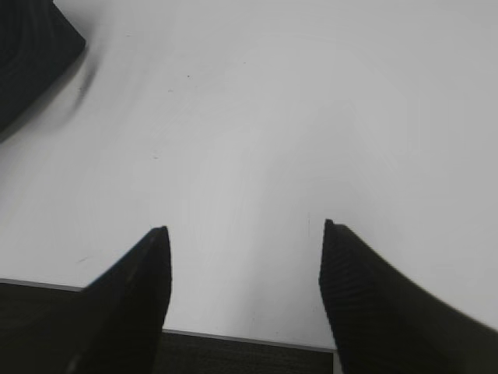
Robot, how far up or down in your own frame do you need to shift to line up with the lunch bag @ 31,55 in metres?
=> Measured in the wrist cam image, the lunch bag @ 31,55's vertical distance from the end effector's aim line is 0.018 meters up.
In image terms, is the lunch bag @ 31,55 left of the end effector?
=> Yes
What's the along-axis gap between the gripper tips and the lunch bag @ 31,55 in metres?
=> The axial distance from the jaws to the lunch bag @ 31,55 is 0.321 meters.
